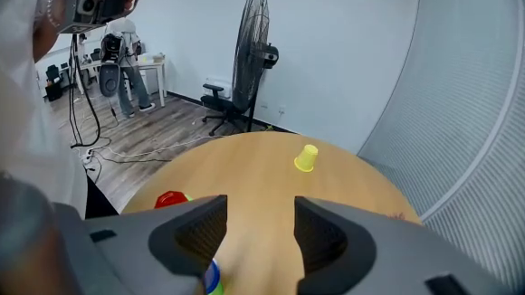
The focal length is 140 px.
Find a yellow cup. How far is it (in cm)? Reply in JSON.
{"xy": [306, 158], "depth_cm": 43.7}
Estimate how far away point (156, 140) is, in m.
1.447
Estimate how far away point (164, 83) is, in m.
2.451
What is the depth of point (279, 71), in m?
1.679
